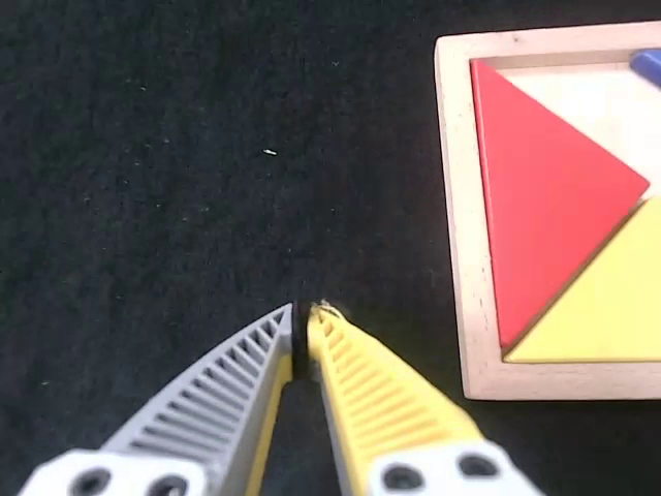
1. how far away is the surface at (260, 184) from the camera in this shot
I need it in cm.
~16.0 cm.
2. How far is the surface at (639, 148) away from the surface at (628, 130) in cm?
~0.7 cm.
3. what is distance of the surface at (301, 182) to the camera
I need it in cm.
~15.9 cm.
